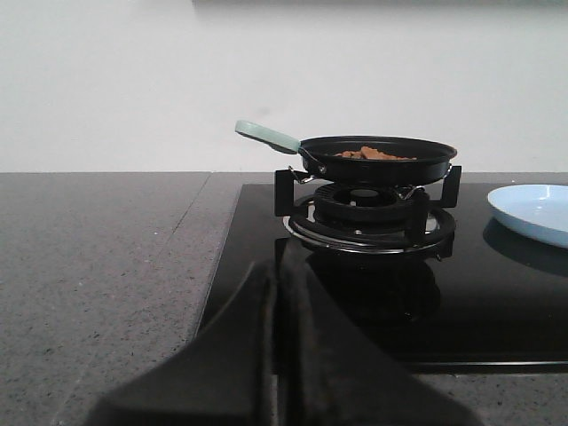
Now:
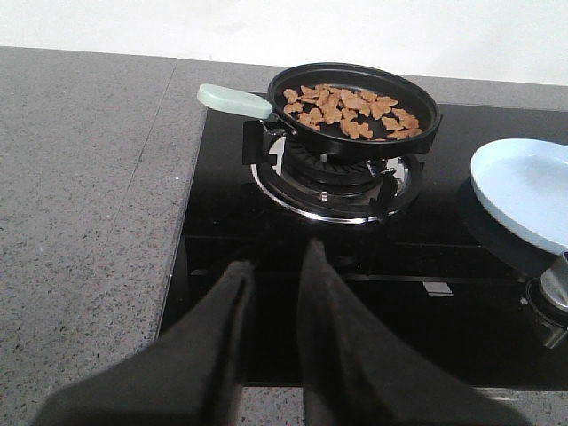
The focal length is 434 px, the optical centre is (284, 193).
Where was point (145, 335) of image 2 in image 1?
[183, 338]
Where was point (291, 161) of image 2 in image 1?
[322, 208]
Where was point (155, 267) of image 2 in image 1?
[193, 291]
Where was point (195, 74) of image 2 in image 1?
[228, 179]
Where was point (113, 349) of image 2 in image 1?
[149, 349]
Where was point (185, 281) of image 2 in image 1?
[224, 299]
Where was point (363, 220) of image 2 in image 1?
[400, 250]
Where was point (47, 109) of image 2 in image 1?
[94, 202]
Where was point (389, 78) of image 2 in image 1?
[406, 142]
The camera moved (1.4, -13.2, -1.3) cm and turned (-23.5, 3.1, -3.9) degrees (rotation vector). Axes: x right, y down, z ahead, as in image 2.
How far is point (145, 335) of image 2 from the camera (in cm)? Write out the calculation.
In image 1: (183, 338)
Lens distortion: small
With the camera's turn undone = (183, 338) rotated by (23.5, -3.1, 3.9) degrees = (159, 148)
Shift in y = 148 - 335 = -187 px
Pixels from centre = 148 - 193 = -45 px
Depth = (focal length * move down - pixels from centre * move ahead) / shift = (434 * (-13.2) - (-45) * (-1.3)) / (-187) = (-5728.8 - 58.5) / (-187) = -5787.3 / (-187) = 30.9 cm
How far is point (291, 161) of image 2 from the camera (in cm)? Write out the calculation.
In image 1: (322, 208)
Lens distortion: small
With the camera's turn undone = (322, 208) rotated by (23.5, -3.1, 3.9) degrees = (305, 24)
Shift in y = 24 - 161 = -137 px
Pixels from centre = 24 - 193 = -169 px
Depth = (focal length * move down - pixels from centre * move ahead) / shift = (434 * (-13.2) - (-169) * (-1.3)) / (-137) = (-5728.8 - 219.7) / (-137) = -5948.5 / (-137) = 43.4 cm
